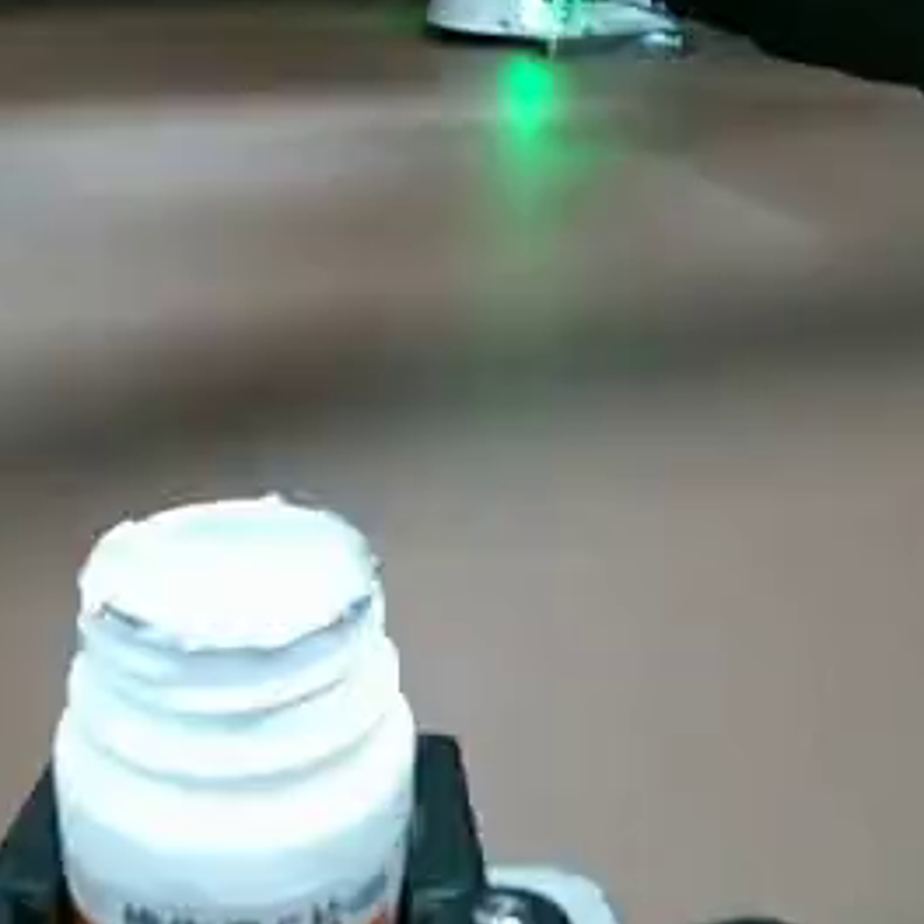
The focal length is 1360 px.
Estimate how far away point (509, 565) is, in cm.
37.9
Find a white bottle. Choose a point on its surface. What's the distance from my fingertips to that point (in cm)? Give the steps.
Where the fingertips would meet: pixel (263, 803), depth ≈ 15.6 cm
White bottle: pixel (239, 726), depth ≈ 11.2 cm
Forward = object depth − fingertip depth = 11.2 − 15.6 = -4.4 cm
Right of the fingertips ≈ 0.0 cm
Down from the fingertips ≈ -2.1 cm
Distance = √(forward² + right² + down²) = √((-4.4)² + 0.0² + (-2.1)²) = 4.9 cm
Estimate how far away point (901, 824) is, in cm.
28.7
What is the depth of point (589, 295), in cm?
58.6
